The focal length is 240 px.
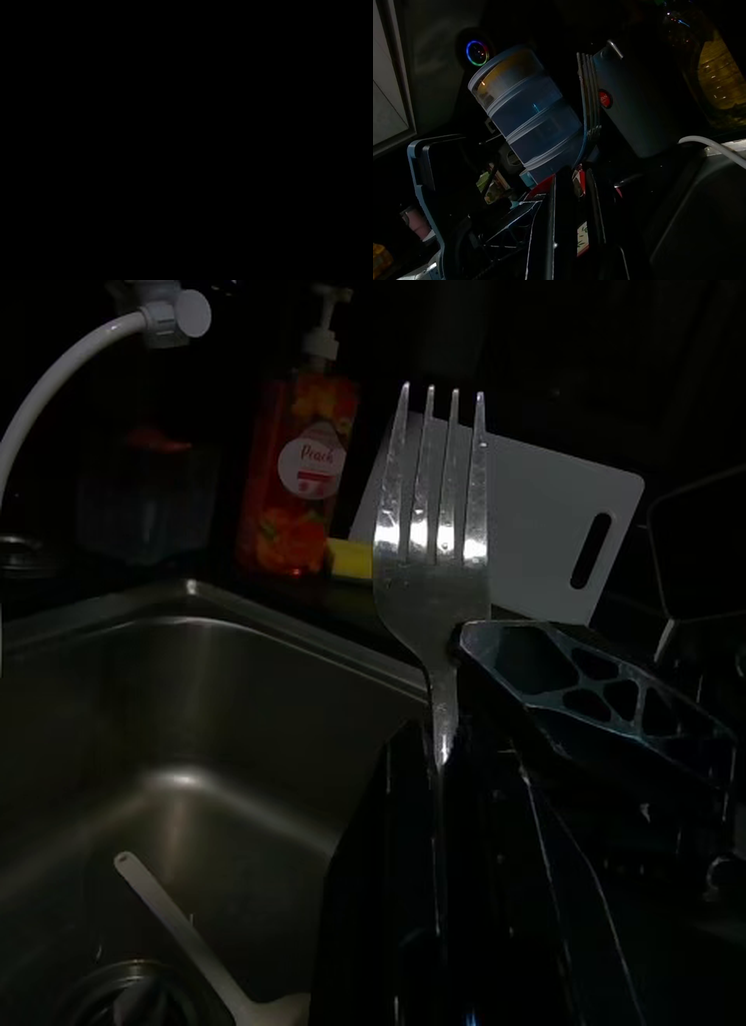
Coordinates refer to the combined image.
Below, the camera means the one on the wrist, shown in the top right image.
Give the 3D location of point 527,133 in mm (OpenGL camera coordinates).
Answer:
(-86, 6, -645)

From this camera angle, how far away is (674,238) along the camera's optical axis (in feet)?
1.048

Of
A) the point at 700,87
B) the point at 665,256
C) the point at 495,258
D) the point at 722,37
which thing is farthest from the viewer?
the point at 700,87

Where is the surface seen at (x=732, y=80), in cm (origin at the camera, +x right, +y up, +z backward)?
(27.7, 8.7, -37.1)

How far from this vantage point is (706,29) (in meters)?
0.361

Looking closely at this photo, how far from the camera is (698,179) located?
1.244 feet

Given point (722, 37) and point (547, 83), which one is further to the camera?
point (547, 83)

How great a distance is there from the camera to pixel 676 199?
355 millimetres

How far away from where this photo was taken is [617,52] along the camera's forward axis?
34.0 centimetres

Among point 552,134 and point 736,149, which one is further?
point 552,134

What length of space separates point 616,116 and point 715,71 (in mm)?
183

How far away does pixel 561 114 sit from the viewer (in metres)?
0.662

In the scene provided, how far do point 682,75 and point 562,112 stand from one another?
12.40 inches

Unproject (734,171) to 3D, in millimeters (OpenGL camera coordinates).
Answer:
(272, -55, -360)

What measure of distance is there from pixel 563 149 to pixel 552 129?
0.062 m

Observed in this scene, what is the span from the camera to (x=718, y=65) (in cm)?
37.7

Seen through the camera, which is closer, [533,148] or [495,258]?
[495,258]

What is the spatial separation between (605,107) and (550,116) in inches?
7.72

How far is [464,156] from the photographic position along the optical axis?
0.660ft

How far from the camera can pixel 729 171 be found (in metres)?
0.363

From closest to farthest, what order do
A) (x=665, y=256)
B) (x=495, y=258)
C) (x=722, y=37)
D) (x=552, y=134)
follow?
(x=495, y=258)
(x=665, y=256)
(x=722, y=37)
(x=552, y=134)

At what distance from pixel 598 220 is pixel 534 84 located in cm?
58.6

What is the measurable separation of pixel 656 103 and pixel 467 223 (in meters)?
0.398
